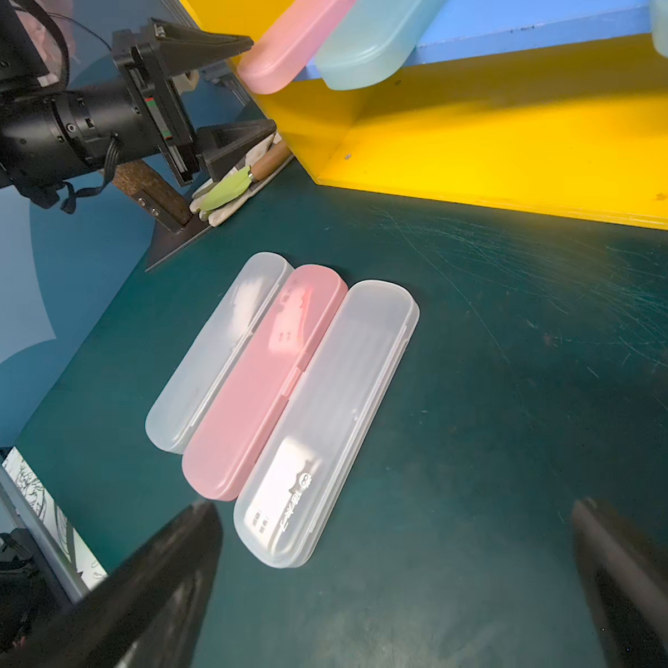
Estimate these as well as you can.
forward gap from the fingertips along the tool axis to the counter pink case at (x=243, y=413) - 20.7 cm
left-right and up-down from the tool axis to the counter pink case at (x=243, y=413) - 13.9 cm to the left and 14.3 cm down
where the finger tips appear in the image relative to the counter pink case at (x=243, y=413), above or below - below
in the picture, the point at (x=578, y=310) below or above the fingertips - above
